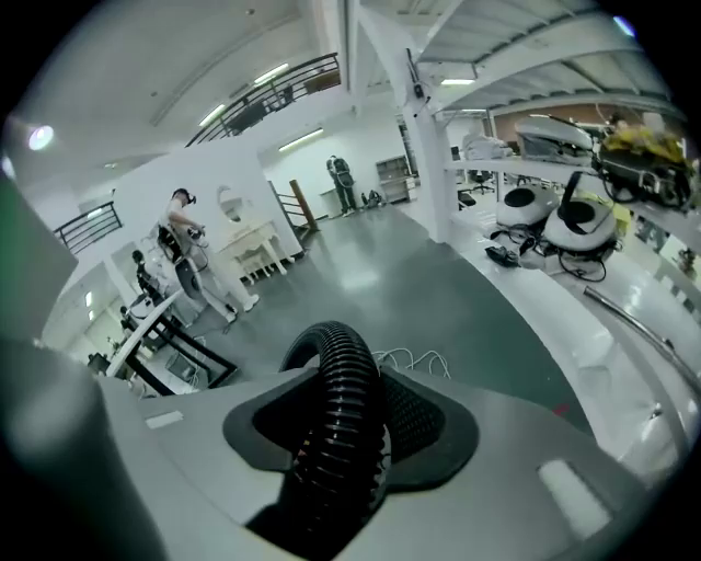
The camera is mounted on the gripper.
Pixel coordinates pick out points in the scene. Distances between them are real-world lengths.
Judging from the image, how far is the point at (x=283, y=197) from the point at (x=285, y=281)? Approx. 238.5 cm
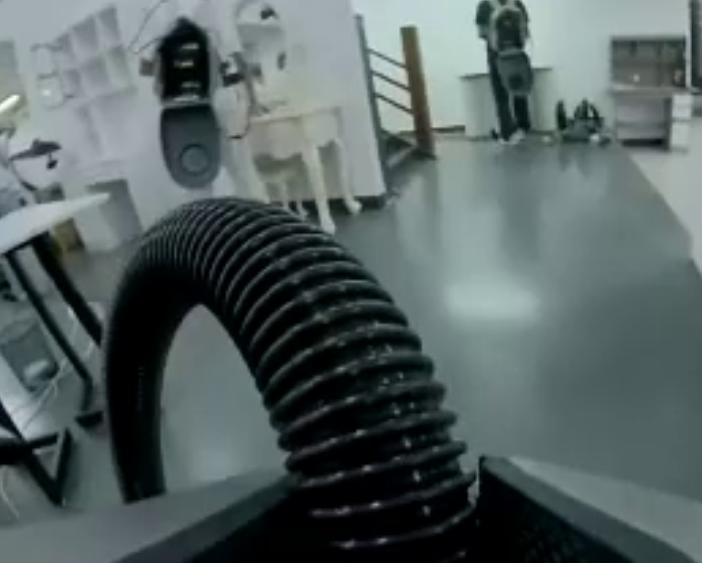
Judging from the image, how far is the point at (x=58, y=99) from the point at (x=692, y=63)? Approx. 654.9 cm
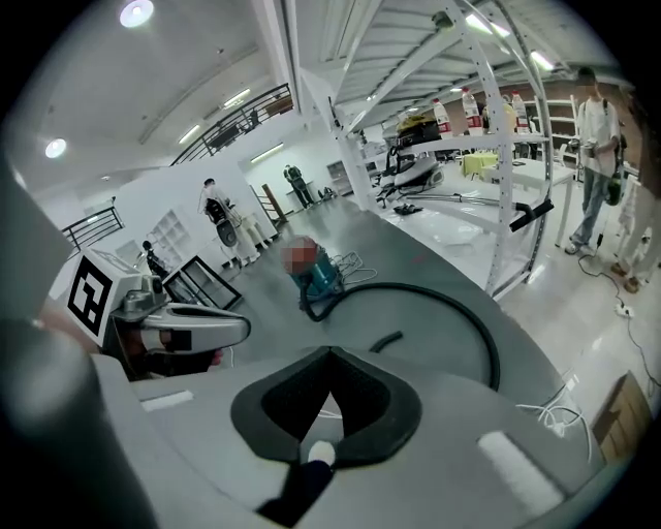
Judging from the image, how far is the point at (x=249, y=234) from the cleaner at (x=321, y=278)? Approx. 260.7 cm
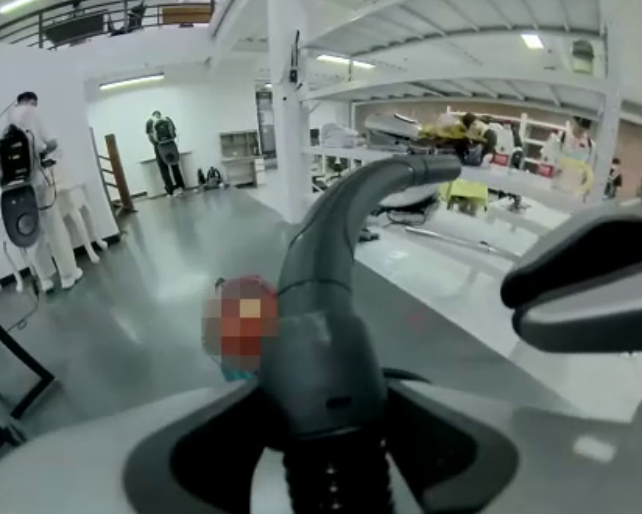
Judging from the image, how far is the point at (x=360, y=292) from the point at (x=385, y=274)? Approx. 45.9 cm
